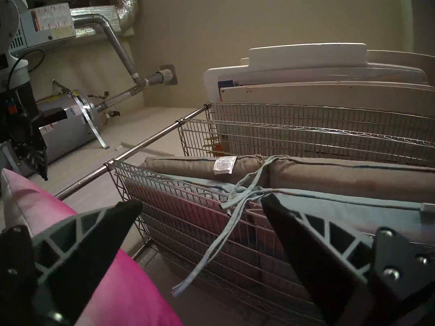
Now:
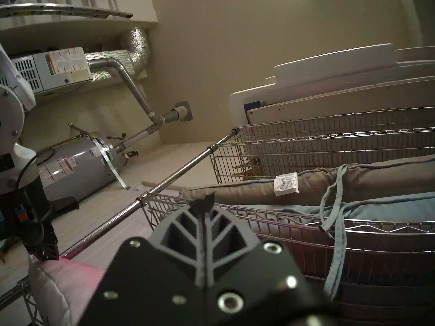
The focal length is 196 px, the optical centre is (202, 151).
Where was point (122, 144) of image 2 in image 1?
[104, 103]
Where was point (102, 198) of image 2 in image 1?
[81, 156]
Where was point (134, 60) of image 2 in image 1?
[121, 17]
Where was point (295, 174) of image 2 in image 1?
[234, 158]
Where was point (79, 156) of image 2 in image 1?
hidden
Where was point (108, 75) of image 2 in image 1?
[93, 32]
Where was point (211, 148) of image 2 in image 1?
[179, 122]
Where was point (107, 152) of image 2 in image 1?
[87, 111]
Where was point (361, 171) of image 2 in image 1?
[287, 163]
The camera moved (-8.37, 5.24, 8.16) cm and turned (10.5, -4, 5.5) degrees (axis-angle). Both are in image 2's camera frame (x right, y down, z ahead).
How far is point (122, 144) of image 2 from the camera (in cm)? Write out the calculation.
In image 1: (104, 103)
Lens distortion: small
Corrected for the turn = (104, 103) rotated by (-10.5, 4, -5.5) degrees = (120, 149)
Parallax in y = 149 − 144 = 5 px, too small to triangulate
Depth by eye ≈ 246.5 cm
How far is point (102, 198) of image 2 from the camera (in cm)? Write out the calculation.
In image 1: (81, 156)
Lens distortion: too large to triangulate
Depth by eye ≈ 196.4 cm
